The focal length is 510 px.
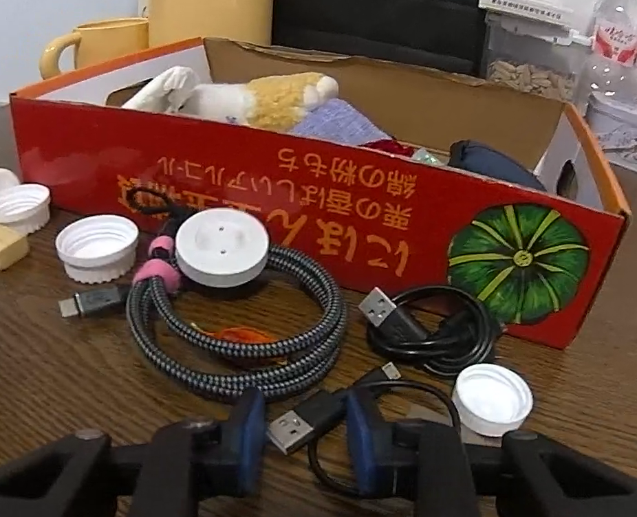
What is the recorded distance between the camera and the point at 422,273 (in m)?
0.217

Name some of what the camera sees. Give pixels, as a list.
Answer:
- floppy black USB cable [305, 425]

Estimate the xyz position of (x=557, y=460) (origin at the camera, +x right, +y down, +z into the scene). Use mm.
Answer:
(43, 36, 79)

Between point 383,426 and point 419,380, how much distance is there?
87 mm

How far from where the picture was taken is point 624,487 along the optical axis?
6.6 centimetres

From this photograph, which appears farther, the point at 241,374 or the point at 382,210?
the point at 382,210

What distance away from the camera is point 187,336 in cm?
17.8

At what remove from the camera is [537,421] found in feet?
0.581

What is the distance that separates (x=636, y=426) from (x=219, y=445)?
0.579 feet

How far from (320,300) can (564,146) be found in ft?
0.736

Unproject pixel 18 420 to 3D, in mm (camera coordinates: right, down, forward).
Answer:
(-107, 57, 153)

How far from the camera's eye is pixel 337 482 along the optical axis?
0.150m

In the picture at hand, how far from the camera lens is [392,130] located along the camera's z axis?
1.370 ft

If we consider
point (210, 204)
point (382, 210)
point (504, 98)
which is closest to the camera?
point (382, 210)

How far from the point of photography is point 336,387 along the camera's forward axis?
0.184m

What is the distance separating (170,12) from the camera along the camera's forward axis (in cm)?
47.6

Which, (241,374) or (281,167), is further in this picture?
(281,167)

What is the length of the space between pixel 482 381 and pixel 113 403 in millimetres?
135
